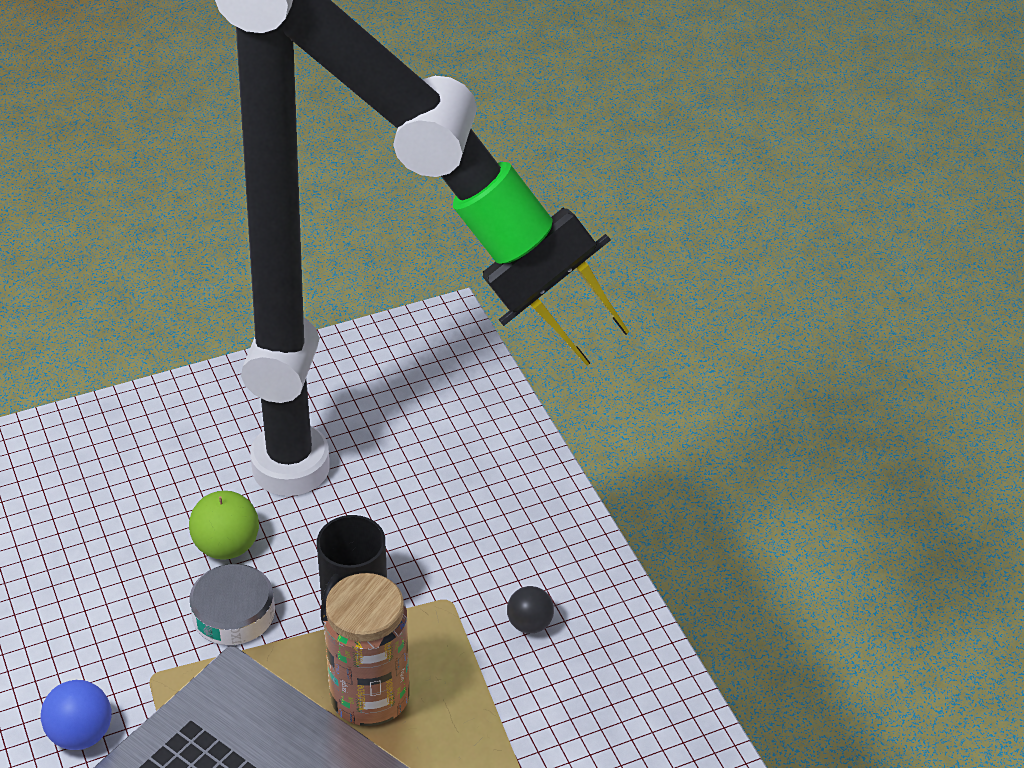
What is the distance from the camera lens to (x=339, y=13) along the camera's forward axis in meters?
1.67

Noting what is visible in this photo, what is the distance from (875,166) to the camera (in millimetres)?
3764

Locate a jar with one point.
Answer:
(367, 649)

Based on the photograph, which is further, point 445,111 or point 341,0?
point 341,0

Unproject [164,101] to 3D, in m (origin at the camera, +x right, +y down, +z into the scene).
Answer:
(-0.713, -0.580, 3.870)

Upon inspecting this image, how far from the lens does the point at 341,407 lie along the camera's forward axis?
7.094ft

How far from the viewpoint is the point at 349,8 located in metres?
4.12

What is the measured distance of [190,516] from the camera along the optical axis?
1.98 m

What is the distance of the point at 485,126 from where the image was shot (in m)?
3.83

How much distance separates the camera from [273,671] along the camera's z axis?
1.90 metres

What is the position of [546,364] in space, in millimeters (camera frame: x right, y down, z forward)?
(61, -35, 3348)

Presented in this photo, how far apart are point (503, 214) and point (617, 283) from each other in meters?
1.74

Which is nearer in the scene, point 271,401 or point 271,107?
point 271,107

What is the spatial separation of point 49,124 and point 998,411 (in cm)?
194.2

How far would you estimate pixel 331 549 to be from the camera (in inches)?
76.37

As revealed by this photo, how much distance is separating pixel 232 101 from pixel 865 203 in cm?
129.9

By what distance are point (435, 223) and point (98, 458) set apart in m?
1.60

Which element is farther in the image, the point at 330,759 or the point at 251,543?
the point at 251,543
